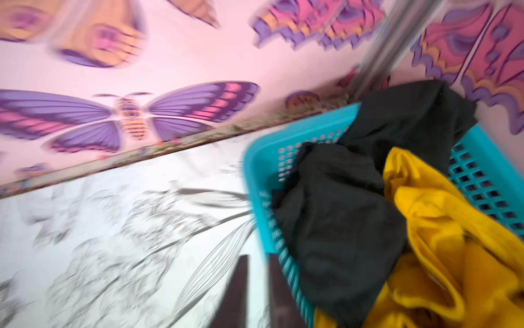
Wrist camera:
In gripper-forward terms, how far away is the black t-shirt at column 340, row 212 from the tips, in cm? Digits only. 8.4
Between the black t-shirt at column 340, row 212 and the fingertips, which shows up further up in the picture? the black t-shirt at column 340, row 212
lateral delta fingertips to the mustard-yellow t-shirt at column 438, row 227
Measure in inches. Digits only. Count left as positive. -7.3
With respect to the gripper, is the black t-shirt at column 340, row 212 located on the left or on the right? right
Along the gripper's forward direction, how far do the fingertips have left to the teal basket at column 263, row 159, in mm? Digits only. 129
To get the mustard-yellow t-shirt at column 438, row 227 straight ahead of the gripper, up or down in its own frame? down
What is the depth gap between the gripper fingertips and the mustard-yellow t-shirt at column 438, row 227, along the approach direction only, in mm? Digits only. 79
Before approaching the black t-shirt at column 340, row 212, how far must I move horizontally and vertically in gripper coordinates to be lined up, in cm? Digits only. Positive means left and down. (-8.4, 4.0)
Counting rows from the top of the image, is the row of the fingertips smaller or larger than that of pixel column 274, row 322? smaller
